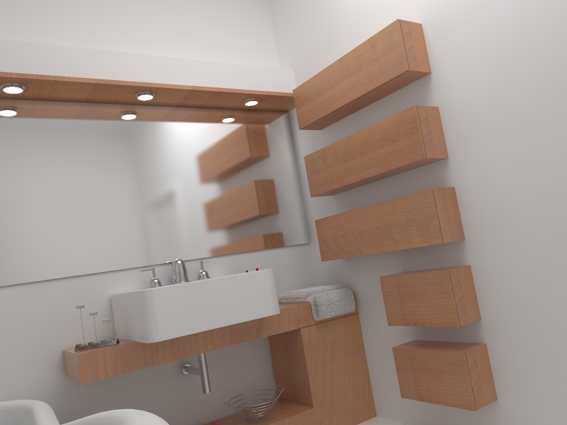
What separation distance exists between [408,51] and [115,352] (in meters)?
1.85

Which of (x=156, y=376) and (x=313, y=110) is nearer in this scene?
(x=156, y=376)

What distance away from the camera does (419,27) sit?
2.31 meters

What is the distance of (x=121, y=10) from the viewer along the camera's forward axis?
2767 millimetres

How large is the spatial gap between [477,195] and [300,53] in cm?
153

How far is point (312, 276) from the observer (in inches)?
124

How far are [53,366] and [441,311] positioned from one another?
1.78 m

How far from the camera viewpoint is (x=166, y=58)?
8.90ft

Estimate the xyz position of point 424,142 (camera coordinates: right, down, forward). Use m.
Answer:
(0.63, -0.31, 2.19)

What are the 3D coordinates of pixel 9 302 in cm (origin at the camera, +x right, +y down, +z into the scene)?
(-124, 41, 222)

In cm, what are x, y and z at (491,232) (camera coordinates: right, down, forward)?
(89, 8, 211)

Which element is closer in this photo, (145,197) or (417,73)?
(417,73)

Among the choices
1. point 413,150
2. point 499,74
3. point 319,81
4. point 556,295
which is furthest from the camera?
point 319,81

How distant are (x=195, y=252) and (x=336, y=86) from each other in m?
1.19

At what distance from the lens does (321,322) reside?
2.70m

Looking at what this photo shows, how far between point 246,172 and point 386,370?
4.61ft

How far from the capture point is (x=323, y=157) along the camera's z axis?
2.75 meters

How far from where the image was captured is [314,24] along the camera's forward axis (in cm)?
298

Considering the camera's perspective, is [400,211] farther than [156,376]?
No

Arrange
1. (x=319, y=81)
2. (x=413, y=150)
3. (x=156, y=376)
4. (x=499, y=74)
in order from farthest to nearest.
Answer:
1. (x=319, y=81)
2. (x=156, y=376)
3. (x=413, y=150)
4. (x=499, y=74)

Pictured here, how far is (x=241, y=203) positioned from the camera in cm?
296

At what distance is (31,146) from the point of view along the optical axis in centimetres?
238

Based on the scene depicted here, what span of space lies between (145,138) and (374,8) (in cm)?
140
